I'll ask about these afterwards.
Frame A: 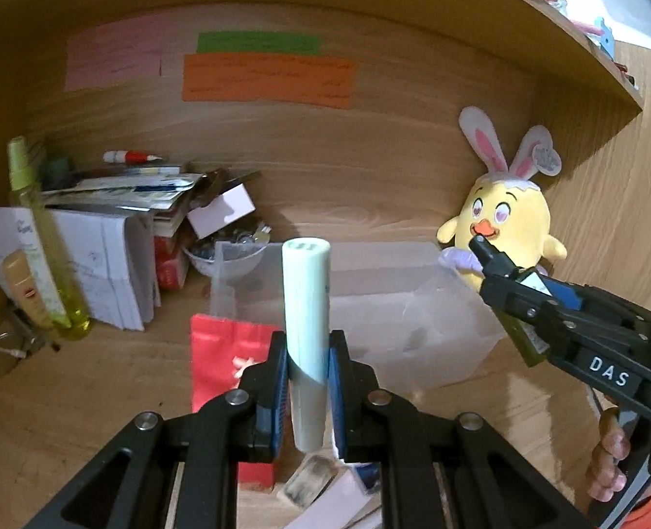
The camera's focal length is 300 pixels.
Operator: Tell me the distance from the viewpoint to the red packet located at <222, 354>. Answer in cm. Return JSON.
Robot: {"value_cm": 15.9}
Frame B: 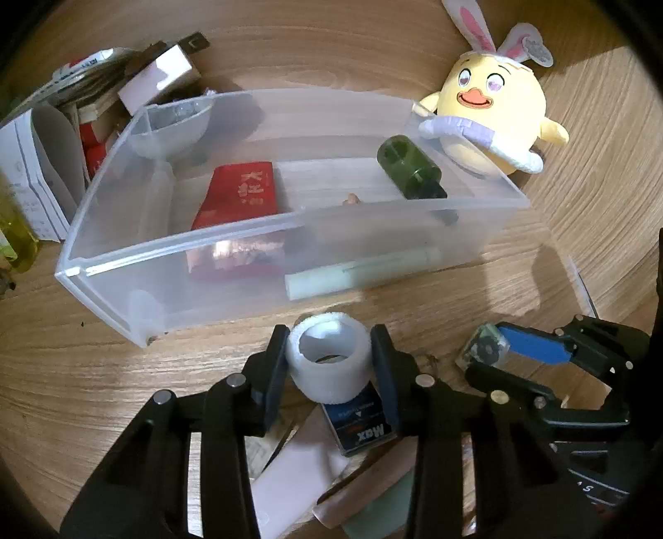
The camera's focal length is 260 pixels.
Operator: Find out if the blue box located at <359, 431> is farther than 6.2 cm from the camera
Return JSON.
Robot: {"value": true}
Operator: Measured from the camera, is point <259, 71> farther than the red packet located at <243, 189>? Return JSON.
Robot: {"value": true}
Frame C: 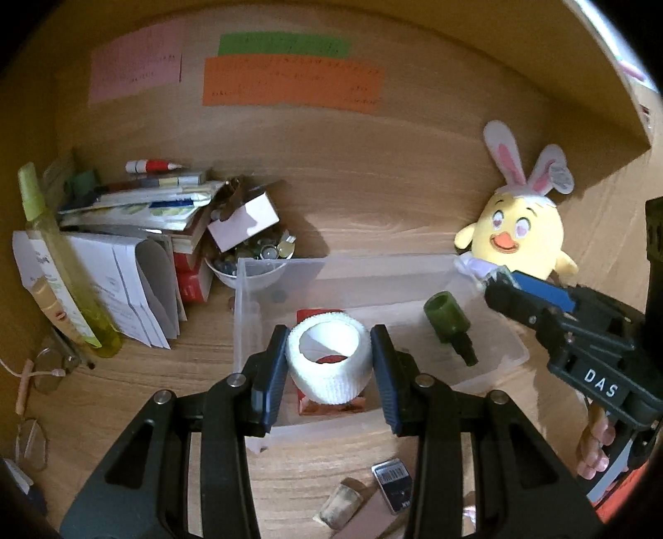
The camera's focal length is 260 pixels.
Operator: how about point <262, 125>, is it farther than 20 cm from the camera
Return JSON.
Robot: {"value": true}
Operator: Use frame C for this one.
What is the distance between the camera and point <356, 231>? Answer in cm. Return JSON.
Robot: {"value_cm": 37.0}
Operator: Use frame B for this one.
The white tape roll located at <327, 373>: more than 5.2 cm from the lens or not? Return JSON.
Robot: {"value": true}
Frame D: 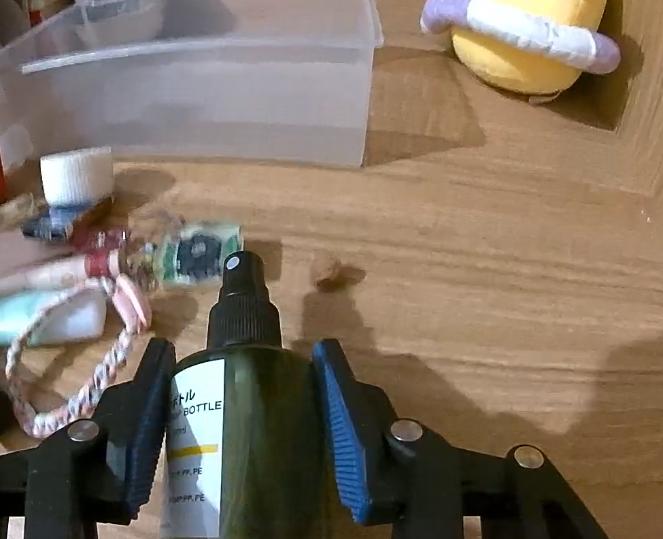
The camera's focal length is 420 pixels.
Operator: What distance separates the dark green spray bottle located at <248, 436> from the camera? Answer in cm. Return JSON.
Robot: {"value_cm": 8.2}
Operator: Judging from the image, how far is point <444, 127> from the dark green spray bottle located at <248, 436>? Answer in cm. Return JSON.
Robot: {"value_cm": 23.4}
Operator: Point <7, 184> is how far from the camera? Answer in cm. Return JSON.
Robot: {"value_cm": 21.4}
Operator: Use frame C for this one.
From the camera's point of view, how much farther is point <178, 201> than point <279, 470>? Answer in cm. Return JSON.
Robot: {"value_cm": 3.7}
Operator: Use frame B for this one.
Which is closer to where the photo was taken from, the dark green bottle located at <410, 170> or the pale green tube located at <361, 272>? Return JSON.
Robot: {"value": "pale green tube"}
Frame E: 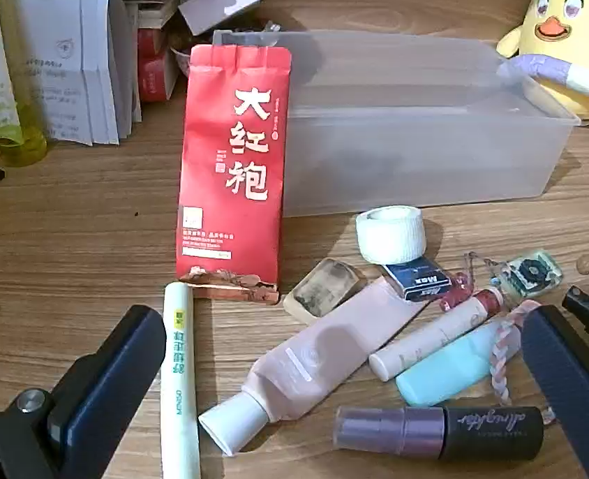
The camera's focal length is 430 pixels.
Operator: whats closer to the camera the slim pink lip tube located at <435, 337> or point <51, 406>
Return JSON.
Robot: {"value": "point <51, 406>"}
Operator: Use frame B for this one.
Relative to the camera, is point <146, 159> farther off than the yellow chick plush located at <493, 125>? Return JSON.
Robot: {"value": false}
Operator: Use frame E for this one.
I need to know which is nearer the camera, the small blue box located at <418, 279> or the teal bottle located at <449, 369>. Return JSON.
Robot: {"value": "teal bottle"}
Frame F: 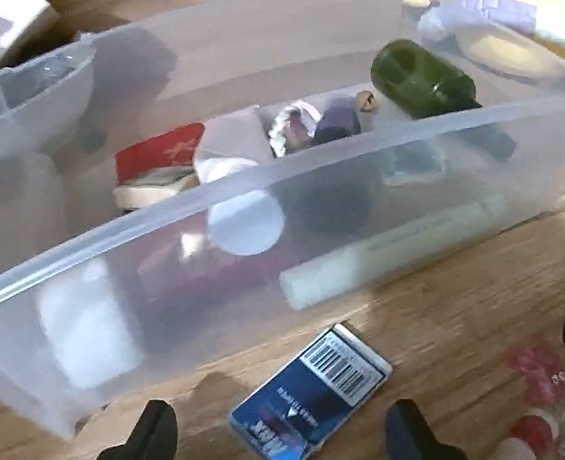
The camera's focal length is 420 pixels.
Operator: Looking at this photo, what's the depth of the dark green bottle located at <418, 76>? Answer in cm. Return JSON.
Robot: {"value_cm": 21.3}
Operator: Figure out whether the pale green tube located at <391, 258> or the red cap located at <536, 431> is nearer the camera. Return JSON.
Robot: {"value": "red cap"}
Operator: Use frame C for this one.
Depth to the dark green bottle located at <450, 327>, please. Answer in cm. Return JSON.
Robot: {"value_cm": 25.6}
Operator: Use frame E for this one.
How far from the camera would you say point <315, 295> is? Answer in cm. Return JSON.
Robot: {"value_cm": 22.2}
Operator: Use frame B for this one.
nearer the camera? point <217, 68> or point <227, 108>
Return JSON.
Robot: {"value": "point <227, 108>"}
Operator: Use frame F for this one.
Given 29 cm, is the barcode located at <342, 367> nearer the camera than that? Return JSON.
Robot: {"value": true}
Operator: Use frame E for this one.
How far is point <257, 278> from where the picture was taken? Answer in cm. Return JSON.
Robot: {"value_cm": 21.9}
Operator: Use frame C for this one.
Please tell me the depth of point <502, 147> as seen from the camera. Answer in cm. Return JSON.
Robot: {"value_cm": 28.0}
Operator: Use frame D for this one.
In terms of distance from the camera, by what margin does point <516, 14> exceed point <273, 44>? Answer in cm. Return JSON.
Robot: {"value_cm": 4.0}
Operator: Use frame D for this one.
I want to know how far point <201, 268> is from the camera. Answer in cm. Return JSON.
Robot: {"value_cm": 16.0}
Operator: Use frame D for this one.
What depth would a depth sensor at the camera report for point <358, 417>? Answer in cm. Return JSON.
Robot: {"value_cm": 8.4}
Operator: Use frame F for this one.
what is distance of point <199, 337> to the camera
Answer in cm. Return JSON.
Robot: {"value_cm": 12.5}
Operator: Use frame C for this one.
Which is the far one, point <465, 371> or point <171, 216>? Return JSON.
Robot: {"value": "point <465, 371>"}
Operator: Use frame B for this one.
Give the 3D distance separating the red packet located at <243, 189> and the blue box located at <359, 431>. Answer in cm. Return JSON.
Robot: {"value_cm": 17.8}
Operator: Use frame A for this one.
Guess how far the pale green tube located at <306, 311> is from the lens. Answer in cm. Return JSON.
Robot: {"value_cm": 9.6}
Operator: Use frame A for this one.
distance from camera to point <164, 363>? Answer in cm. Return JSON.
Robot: {"value_cm": 24.6}
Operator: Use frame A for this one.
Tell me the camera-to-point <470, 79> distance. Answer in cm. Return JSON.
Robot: {"value_cm": 33.7}
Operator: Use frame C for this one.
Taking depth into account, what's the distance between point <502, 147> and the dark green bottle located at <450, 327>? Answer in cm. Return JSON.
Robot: {"value_cm": 27.1}
